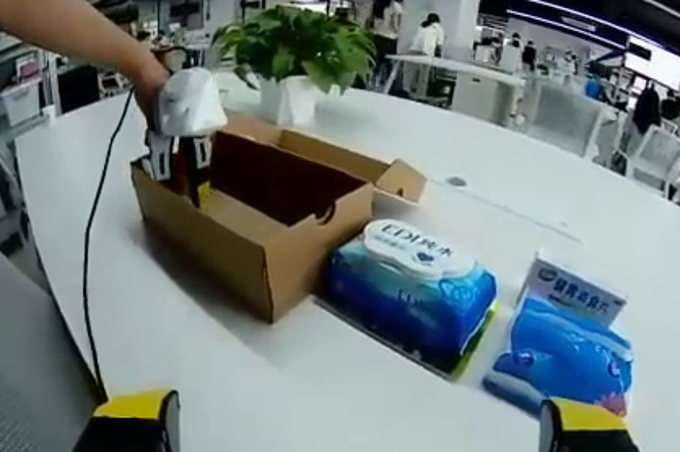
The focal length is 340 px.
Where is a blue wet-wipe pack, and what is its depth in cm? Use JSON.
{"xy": [401, 282], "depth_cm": 29.0}
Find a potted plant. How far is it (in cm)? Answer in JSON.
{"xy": [303, 54], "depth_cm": 68.3}
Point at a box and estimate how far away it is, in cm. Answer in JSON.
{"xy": [282, 208], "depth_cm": 44.8}
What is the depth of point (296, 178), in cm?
41.8
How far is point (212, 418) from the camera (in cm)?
22.0
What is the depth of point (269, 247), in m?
0.261
